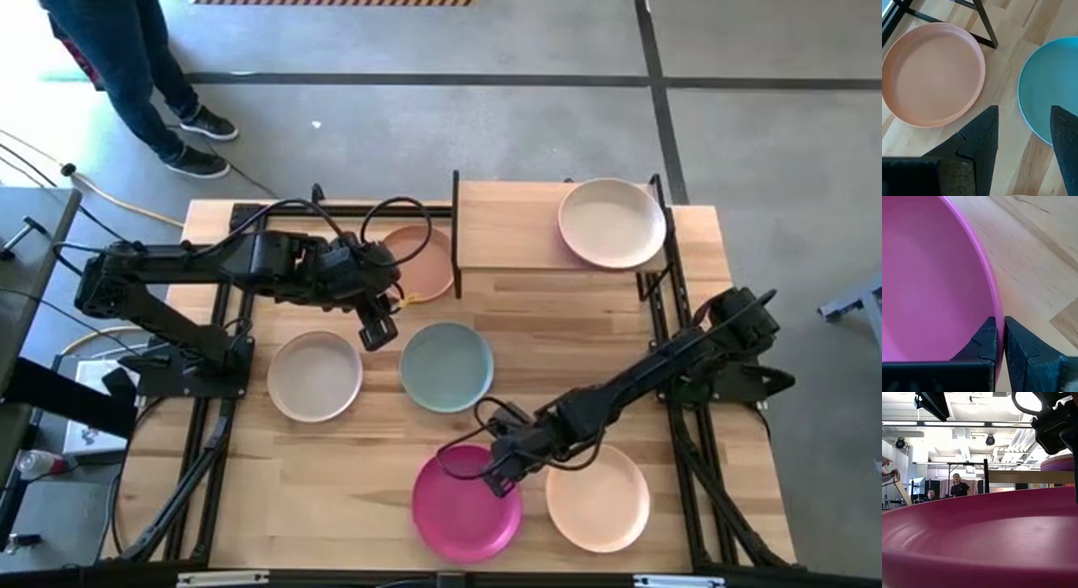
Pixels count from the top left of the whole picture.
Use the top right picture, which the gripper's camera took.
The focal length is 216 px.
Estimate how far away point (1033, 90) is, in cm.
35.8
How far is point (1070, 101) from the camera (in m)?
0.352
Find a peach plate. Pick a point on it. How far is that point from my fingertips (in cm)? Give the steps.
Where the fingertips would meet: pixel (1027, 115), depth ≈ 11.0 cm
Peach plate: pixel (932, 74), depth ≈ 38.6 cm
Ahead = object depth - fingertip depth = 38.6 - 11.0 = 27.6 cm
Right of the fingertips ≈ -14.6 cm
Down from the fingertips ≈ -2.5 cm
Total distance = √(ahead² + right² + down²) = √(27.6² + (-14.6)² + (-2.5)²) = 31.3 cm
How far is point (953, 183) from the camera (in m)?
0.041
